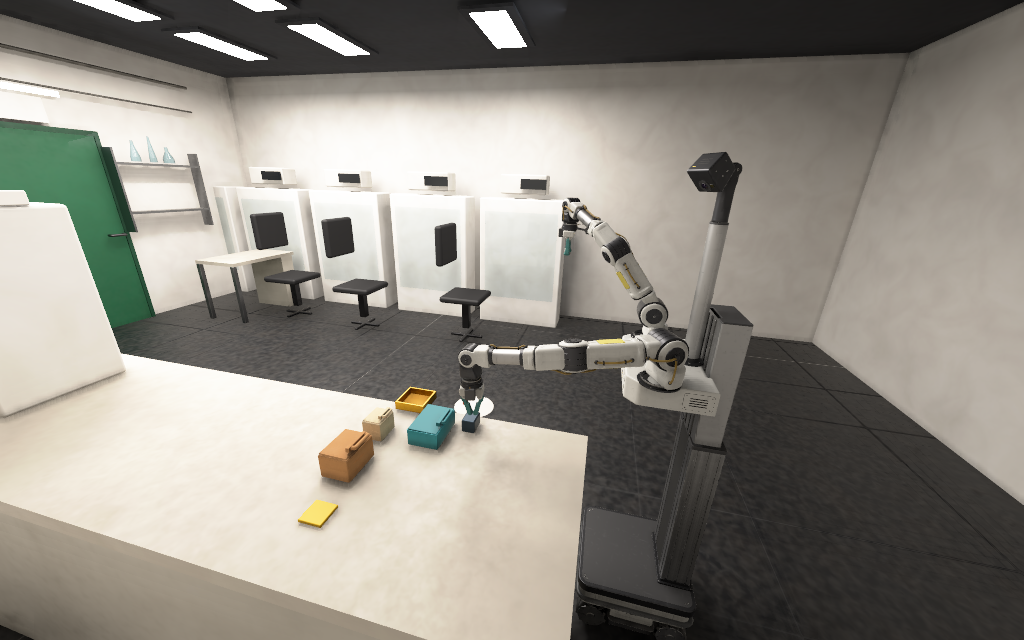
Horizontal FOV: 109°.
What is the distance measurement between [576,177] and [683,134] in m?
1.249

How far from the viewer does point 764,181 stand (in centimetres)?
413.1

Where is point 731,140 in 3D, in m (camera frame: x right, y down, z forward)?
(2.418, -1.977, 4.080)

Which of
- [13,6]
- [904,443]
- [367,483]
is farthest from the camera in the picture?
[13,6]

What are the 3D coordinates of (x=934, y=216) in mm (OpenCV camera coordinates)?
(3484, -854, 3055)

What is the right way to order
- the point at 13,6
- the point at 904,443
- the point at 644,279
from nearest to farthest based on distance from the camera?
the point at 644,279
the point at 904,443
the point at 13,6

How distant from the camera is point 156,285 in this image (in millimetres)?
4732

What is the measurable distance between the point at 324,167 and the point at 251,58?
4.611ft

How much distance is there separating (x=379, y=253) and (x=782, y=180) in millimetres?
4887

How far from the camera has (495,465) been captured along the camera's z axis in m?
1.183

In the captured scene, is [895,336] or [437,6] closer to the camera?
[437,6]

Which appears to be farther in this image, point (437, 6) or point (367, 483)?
point (437, 6)

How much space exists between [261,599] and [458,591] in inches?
17.58

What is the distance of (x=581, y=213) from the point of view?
149.6 centimetres

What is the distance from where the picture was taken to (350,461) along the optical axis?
1.084 metres

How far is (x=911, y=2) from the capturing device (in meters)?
2.609

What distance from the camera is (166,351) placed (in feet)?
12.394

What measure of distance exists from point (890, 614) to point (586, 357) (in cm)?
195.1

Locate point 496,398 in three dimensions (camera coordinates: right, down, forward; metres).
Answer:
(-0.132, 0.667, 3.146)

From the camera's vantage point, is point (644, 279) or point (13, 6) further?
point (13, 6)

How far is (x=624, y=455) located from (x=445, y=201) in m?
3.473

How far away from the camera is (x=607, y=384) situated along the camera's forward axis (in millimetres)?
3428

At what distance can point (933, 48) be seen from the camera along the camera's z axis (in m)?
3.257
